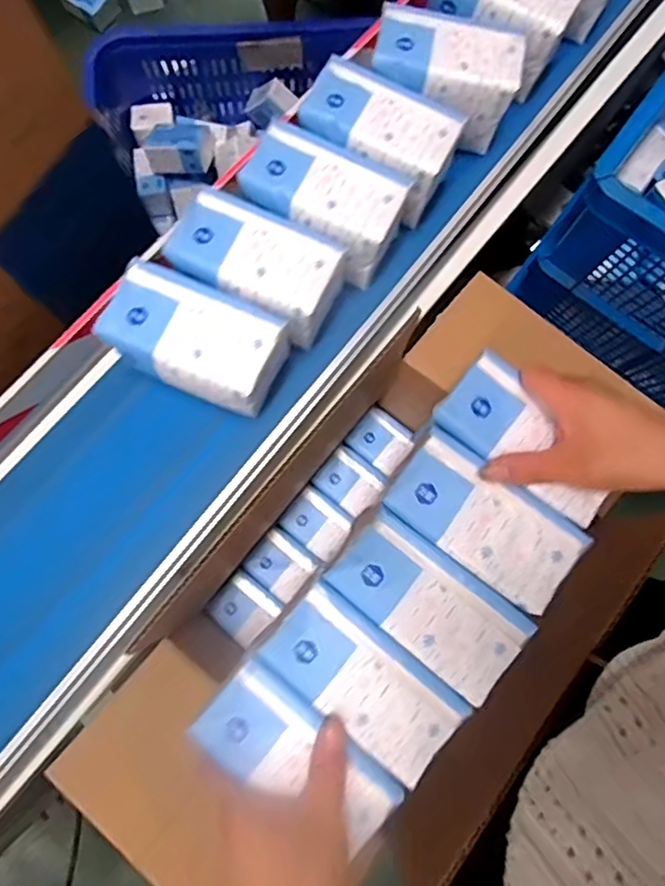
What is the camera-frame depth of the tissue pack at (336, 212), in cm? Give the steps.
Edges: (247, 161), (394, 239)
Real span parallel to the image plane ≈ 13.5 cm
Apparent span = sqrt((394 - 247)^2 + (239 - 161)^2) = 166 px
Focal length ≈ 600 px
Distance = focal length * real span / apparent span = 600 * 13.5 / 166 = 48.8 cm
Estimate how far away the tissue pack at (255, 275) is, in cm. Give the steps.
Edges: (183, 212), (333, 306)
Real span parallel to the image plane ≈ 13.9 cm
Apparent span = sqrt((333 - 183)^2 + (306 - 212)^2) = 177 px
Distance = focal length * real span / apparent span = 600 * 13.9 / 177 = 47.1 cm
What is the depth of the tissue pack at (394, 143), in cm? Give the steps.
Edges: (300, 100), (443, 177)
Real span parallel to the image plane ≈ 13.5 cm
Apparent span = sqrt((443 - 300)^2 + (177 - 100)^2) = 162 px
Distance = focal length * real span / apparent span = 600 * 13.5 / 162 = 50.0 cm
